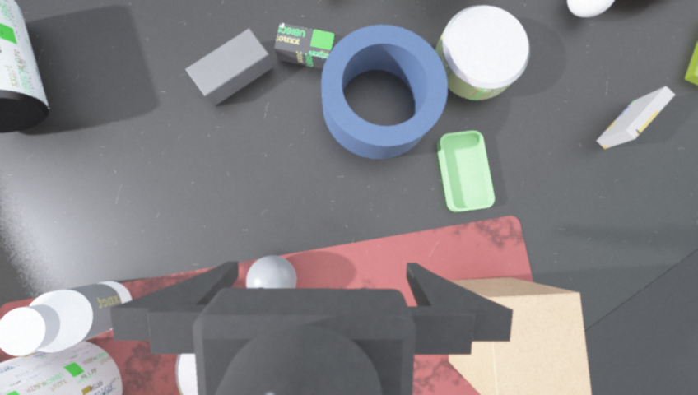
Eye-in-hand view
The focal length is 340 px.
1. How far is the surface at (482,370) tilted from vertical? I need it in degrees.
0 deg
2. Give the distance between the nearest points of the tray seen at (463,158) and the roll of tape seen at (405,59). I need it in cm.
1.5 centimetres
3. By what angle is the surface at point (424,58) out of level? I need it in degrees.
1 deg
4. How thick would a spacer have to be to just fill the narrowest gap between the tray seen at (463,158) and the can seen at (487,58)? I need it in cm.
3.5 centimetres
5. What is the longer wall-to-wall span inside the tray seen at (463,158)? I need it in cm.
7.2 centimetres
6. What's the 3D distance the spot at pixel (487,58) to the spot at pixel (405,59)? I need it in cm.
7.8 centimetres
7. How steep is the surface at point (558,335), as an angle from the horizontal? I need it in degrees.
0 deg
